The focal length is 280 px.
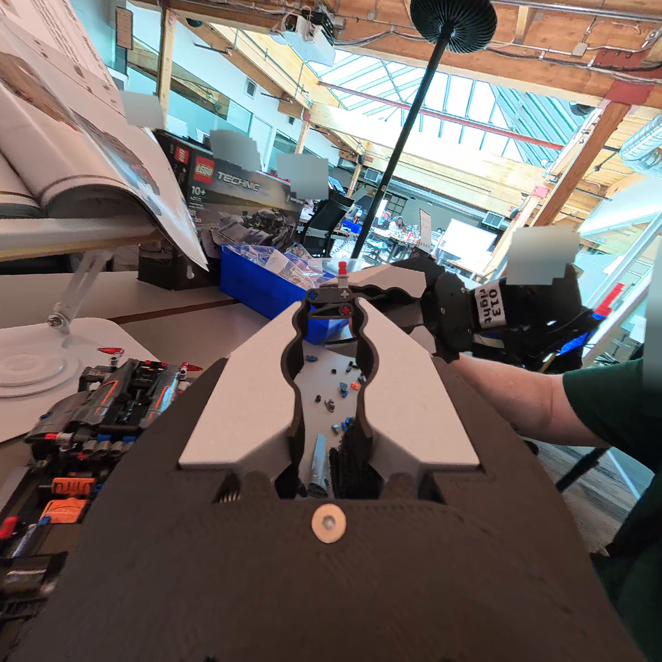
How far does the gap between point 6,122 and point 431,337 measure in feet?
1.110

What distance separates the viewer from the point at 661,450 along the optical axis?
31.1cm

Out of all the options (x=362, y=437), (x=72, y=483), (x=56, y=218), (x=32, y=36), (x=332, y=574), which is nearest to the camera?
(x=332, y=574)

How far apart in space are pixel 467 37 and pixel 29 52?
5.890 ft

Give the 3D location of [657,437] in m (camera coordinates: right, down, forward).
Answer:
(0.364, 0.119, 0.310)

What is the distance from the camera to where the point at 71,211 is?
0.232 metres

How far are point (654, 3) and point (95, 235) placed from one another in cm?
458.0

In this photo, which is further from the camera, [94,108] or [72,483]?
[94,108]

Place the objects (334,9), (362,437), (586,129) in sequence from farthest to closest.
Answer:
1. (334,9)
2. (586,129)
3. (362,437)

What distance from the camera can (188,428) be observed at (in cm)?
7.0

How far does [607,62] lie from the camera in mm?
2776

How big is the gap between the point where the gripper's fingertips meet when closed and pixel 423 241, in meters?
2.326

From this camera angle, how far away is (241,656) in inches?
1.44

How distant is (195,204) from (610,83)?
4.628m

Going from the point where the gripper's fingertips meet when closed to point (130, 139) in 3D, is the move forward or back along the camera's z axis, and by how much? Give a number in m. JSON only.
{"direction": "forward", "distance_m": 0.194}

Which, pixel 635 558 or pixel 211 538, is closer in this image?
pixel 211 538

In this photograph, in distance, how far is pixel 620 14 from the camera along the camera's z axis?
2313 millimetres

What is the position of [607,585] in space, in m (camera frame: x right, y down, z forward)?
(0.275, 0.253, 0.276)

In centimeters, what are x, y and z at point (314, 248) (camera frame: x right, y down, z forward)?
(-16.4, -82.7, 278.2)

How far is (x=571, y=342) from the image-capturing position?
1444 mm

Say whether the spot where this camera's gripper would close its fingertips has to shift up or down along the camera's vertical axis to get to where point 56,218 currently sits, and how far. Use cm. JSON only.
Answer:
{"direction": "up", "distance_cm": 7.6}

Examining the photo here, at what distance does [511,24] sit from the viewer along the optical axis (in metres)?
3.006

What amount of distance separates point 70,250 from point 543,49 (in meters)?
4.692

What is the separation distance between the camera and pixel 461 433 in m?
0.069

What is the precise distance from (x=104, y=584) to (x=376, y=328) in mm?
94

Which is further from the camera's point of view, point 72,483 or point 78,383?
point 78,383

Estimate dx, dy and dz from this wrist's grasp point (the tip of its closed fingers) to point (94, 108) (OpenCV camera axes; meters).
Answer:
(-0.262, -0.231, 0.156)
